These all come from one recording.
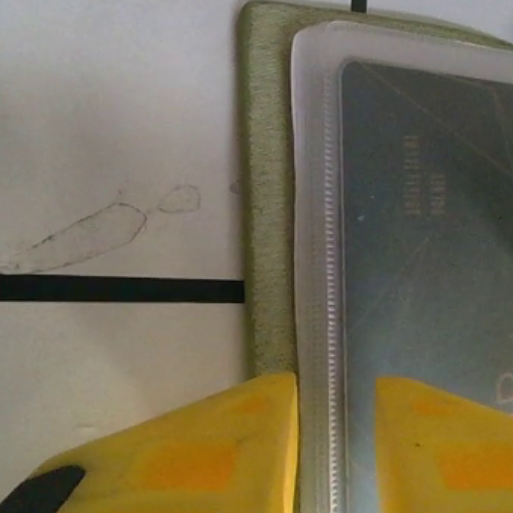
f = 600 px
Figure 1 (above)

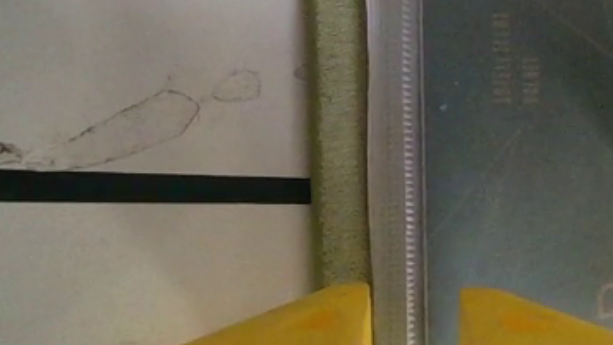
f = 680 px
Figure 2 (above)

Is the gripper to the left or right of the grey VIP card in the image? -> Left
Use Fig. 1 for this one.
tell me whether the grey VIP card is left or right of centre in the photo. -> Right
